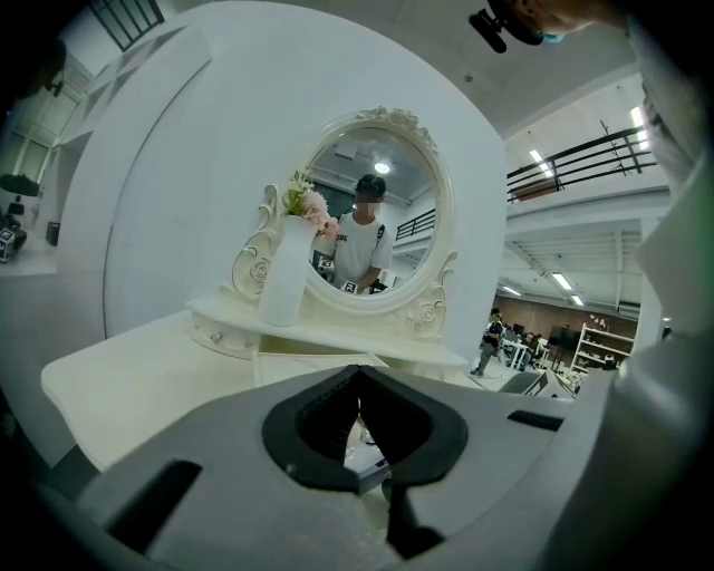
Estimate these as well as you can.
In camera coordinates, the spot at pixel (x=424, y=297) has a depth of 19.5 inches.
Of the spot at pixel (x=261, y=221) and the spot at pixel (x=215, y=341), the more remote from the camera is the spot at pixel (x=261, y=221).
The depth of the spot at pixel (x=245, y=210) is 15.1 inches.
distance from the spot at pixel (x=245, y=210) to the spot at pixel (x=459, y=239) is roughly 26.4 inches
